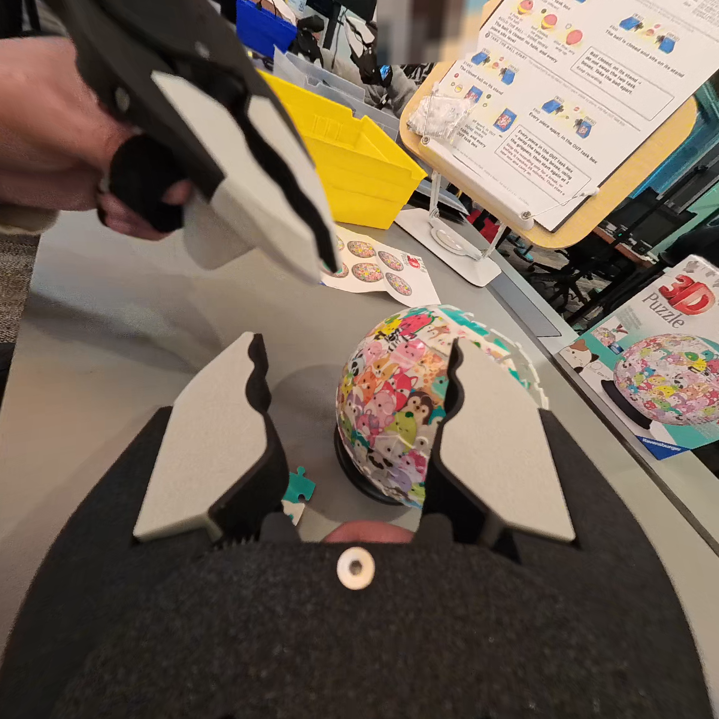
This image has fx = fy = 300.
depth from camera for point (x=140, y=99)
Use millimeters. Just the number.
103
Report the depth value at point (x=549, y=290). Use millimeters. Just the number.
2540
what depth is point (x=571, y=173) at
Use millimeters. Just the number.
413
Looking at this photo, what's the depth of point (x=512, y=154), in millimeters? Just the number.
433
How far is point (x=329, y=528) from where the picture was taken, in millimeters? Just the number.
194
How far off is point (x=337, y=585) from whoever took this picture, in millimeters? Just the number.
47
